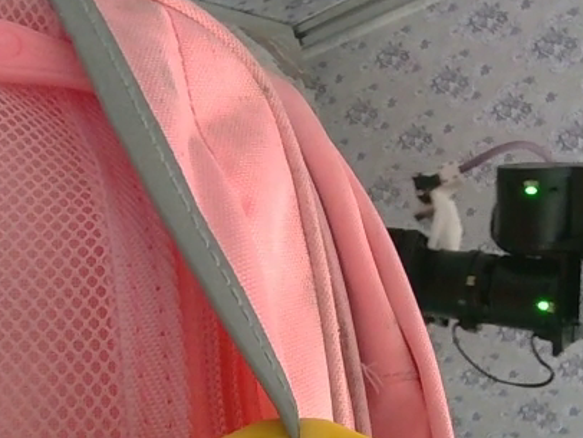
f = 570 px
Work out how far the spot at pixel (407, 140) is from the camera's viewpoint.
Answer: 789 millimetres.
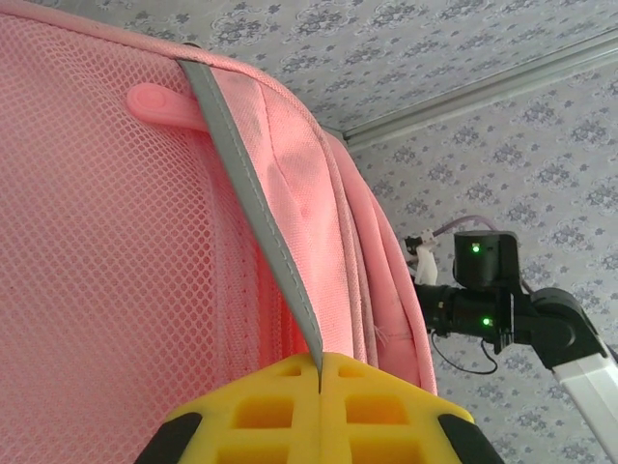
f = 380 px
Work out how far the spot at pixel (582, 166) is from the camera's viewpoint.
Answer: 664 millimetres.
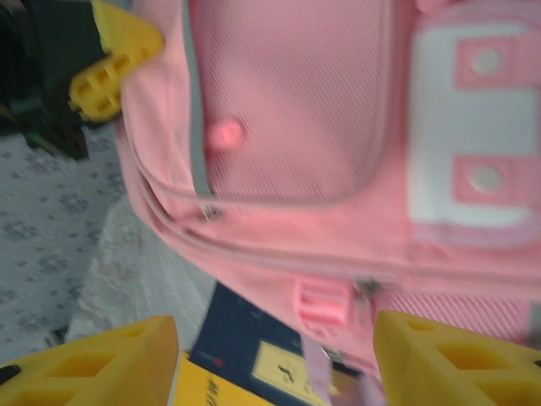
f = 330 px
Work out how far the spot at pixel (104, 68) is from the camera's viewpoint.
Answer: 180 millimetres.
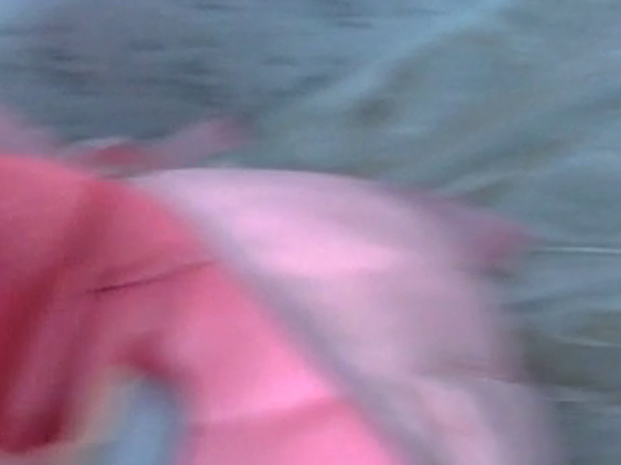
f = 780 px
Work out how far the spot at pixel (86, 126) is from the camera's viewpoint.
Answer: 575 millimetres.
